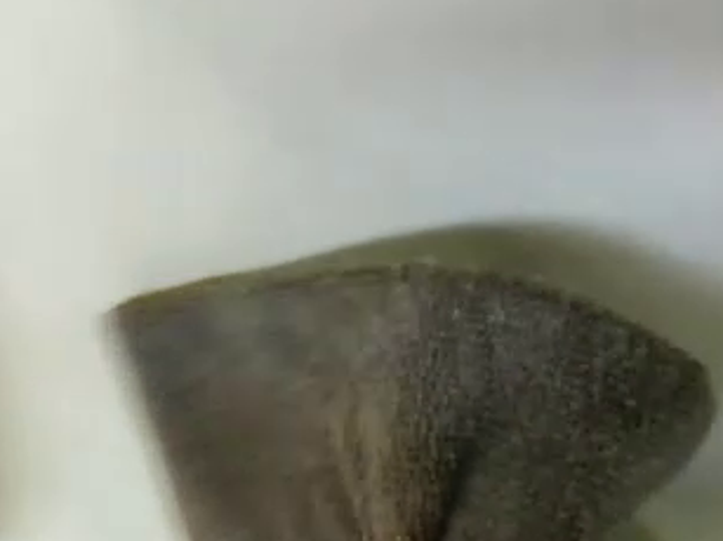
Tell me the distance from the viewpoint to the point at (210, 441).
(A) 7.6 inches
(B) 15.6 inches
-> (A)
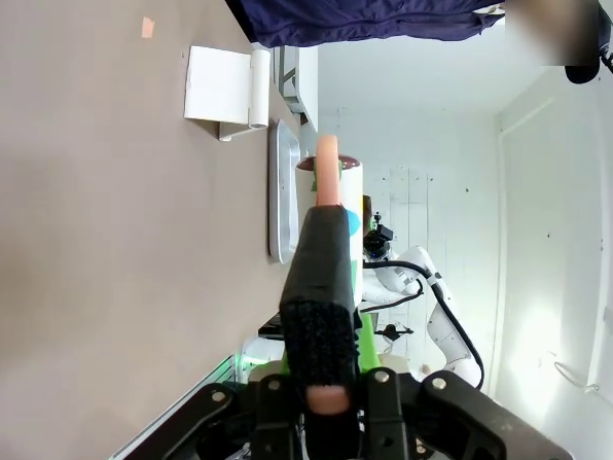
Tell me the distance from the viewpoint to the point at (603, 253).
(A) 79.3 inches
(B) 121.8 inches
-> (A)
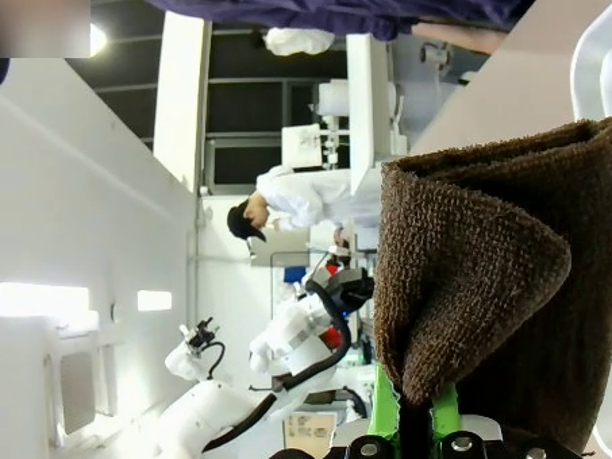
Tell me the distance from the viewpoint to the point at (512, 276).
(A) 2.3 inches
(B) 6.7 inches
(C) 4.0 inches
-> (C)
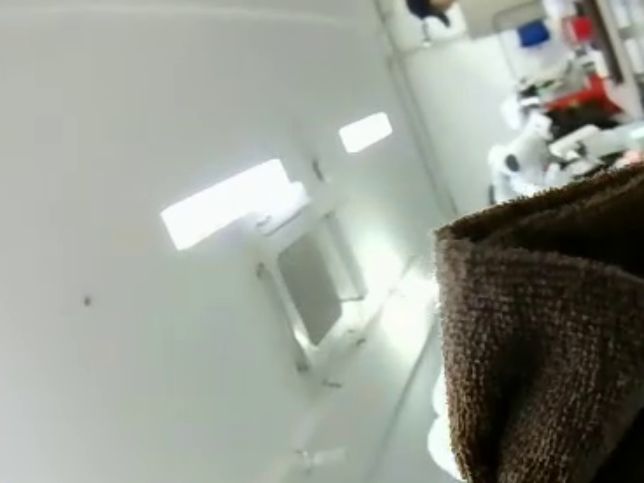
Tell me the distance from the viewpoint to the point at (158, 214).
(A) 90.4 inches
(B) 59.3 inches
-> (A)
